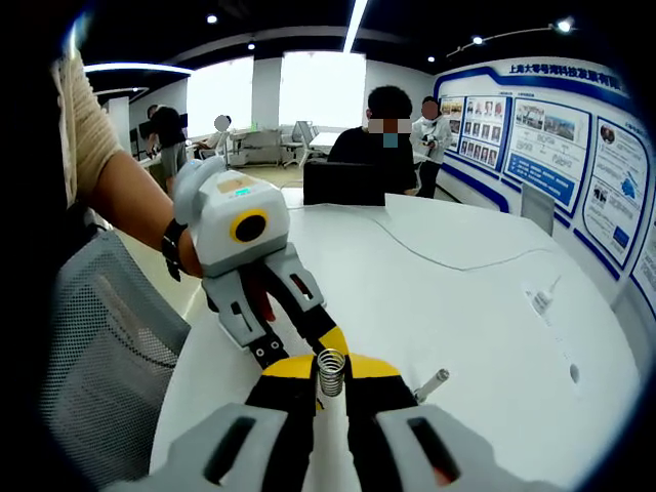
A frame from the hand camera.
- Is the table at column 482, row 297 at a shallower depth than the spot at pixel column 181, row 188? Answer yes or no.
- no
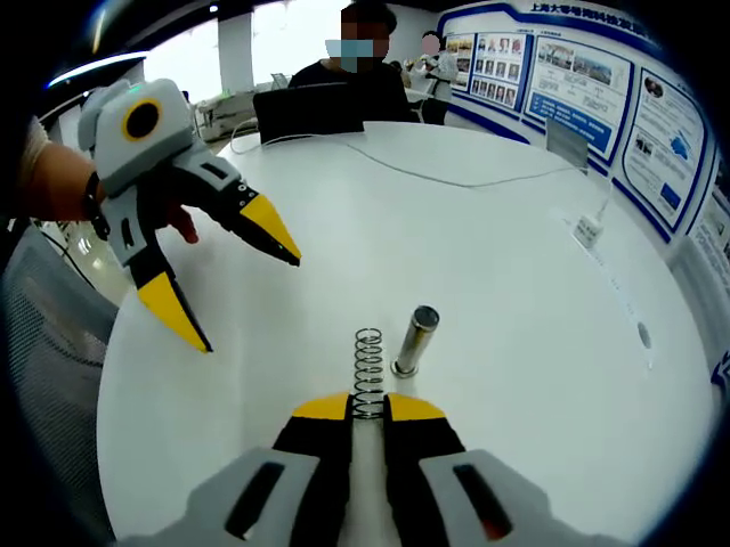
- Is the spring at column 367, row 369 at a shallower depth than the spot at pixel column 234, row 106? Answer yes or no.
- yes
